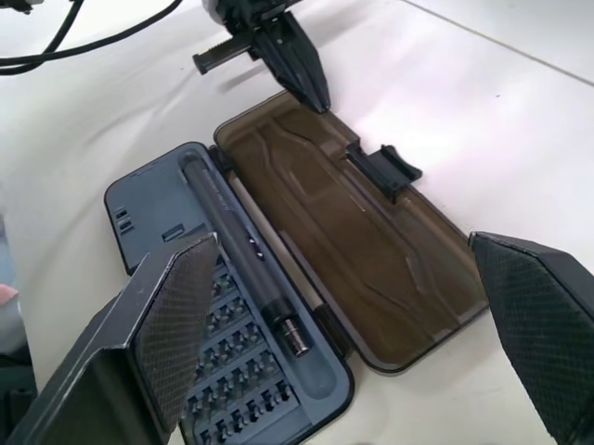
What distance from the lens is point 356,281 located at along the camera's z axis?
0.200 metres

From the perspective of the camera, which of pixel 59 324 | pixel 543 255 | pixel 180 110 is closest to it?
pixel 543 255

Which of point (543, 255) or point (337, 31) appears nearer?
point (543, 255)

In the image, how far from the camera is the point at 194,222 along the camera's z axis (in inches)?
9.08

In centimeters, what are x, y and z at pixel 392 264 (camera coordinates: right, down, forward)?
(5.5, 2.3, 20.1)

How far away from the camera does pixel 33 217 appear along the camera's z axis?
10.97 inches

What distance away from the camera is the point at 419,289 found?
0.191 m

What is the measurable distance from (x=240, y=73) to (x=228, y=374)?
25.3 centimetres

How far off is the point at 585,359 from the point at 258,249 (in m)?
0.164

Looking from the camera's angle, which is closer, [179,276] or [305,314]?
[179,276]

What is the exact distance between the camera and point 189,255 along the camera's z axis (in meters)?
0.082

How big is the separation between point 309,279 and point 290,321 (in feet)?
0.102

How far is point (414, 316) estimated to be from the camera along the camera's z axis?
184mm

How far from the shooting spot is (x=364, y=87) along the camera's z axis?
11.20 inches

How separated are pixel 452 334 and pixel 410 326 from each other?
0.019 m

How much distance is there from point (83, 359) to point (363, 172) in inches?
7.97

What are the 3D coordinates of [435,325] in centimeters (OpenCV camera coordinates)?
(7.1, 5.1, 17.9)

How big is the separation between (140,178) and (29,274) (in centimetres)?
10.0

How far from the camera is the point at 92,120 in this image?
328mm

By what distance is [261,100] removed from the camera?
29.9 centimetres

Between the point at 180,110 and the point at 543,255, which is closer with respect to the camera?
the point at 543,255

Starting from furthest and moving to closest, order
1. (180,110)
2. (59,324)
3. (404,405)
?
(180,110) → (59,324) → (404,405)

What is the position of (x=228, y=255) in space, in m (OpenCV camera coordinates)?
(-0.037, 0.019, 0.213)
